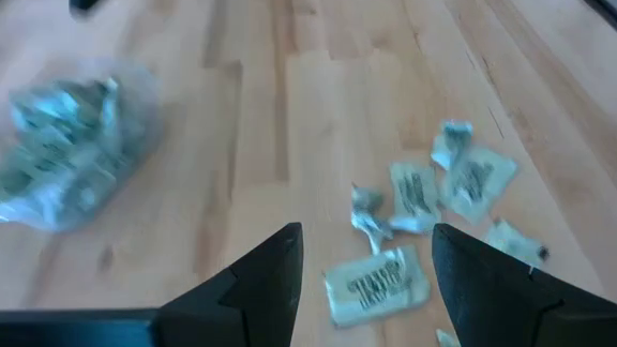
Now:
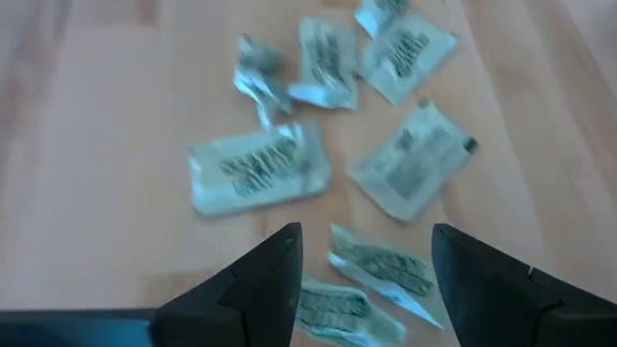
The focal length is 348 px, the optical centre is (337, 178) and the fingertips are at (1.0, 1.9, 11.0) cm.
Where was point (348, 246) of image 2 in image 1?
out of view
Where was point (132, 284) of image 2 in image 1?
out of view
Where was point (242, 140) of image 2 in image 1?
[360, 264]
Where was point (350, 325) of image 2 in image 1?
out of view
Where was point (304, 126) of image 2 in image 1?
[404, 249]
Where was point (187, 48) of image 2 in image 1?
[313, 197]
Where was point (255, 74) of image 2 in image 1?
[364, 214]
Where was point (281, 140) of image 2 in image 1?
[388, 262]
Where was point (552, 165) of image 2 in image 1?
out of view
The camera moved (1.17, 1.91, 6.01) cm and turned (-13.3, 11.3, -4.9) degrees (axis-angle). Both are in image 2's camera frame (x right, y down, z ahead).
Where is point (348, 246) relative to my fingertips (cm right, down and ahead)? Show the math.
Match in image 1: out of view, so can't triangulate
Estimated depth: about 14.5 cm
Right of the camera = (x - centre x) * depth / focal length = (348 - 337) * 14.5 / 348 = 0.5 cm
Down from the camera = (y - centre y) * depth / focal length = (246 - 178) * 14.5 / 348 = 2.8 cm
From the fingertips = (right, down, depth) - fingertips = (0.5, 2.8, 14.5) - (1.0, 1.9, 11.0) = (-0.5, 0.9, 3.5) cm
Would closing now pinch that exact spot? no
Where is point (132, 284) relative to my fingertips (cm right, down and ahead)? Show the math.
Match in image 1: out of view, so can't triangulate
Estimated depth: about 13.1 cm
Right of the camera = (x - centre x) * depth / focal length = (132 - 337) * 13.1 / 348 = -7.7 cm
Down from the camera = (y - centre y) * depth / focal length = (284 - 178) * 13.1 / 348 = 4.0 cm
From the fingertips = (right, down, depth) - fingertips = (-7.7, 4.0, 13.1) - (1.0, 1.9, 11.0) = (-8.7, 2.1, 2.1) cm
Would closing now pinch that exact spot? no
